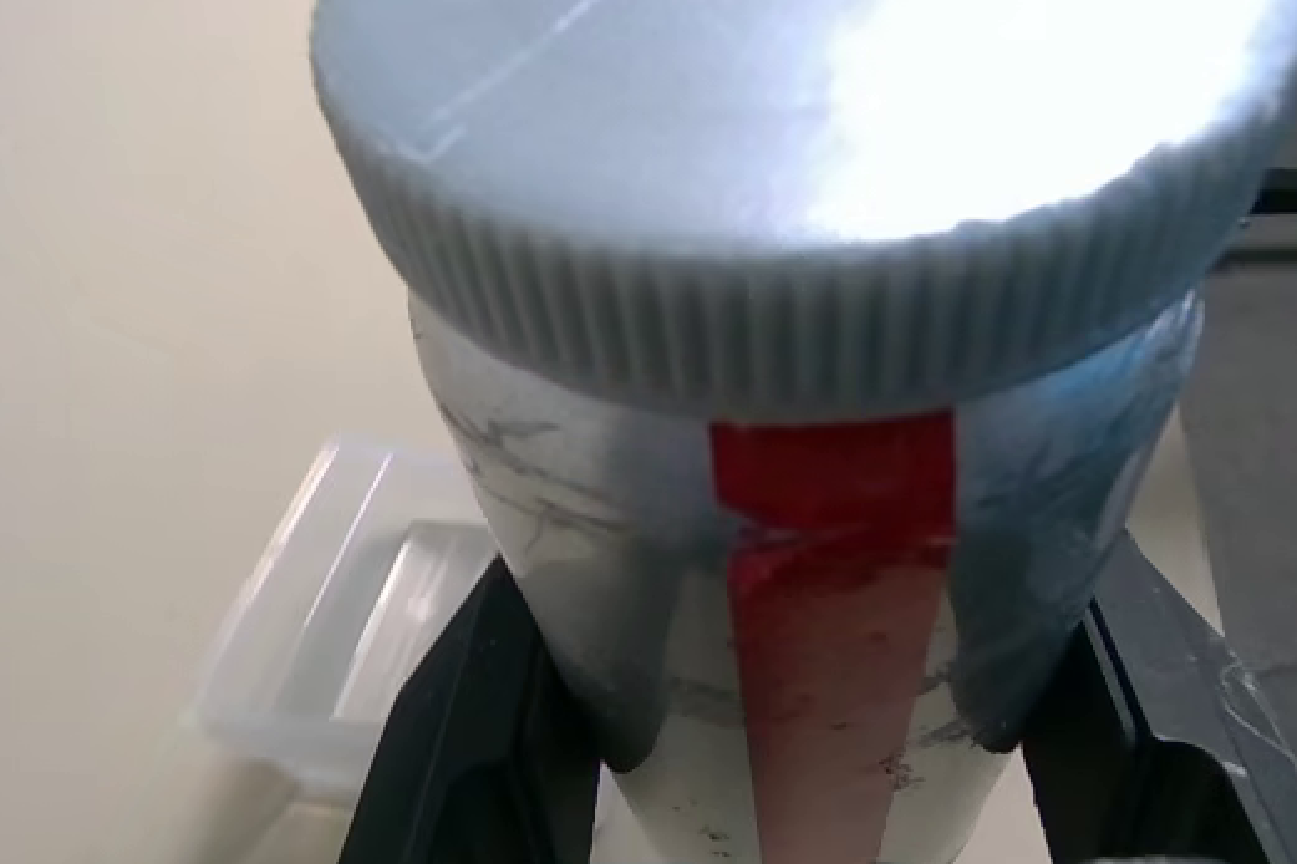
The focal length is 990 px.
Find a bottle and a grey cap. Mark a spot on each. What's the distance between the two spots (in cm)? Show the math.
Bottle: pixel (802, 210), depth ≈ 4.4 cm
Grey cap: pixel (718, 148), depth ≈ 4.6 cm
Difference in the image plane ≈ 0.5 cm
Depth difference = 4.6 - 4.4 = 0.2 cm
Straight-line distance = √(difference in the image plane² + depth difference²) = √(0.5² + 0.2²) = 0.5 cm
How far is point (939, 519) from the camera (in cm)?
5.9
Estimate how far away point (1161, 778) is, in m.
0.080
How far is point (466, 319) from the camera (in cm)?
5.3
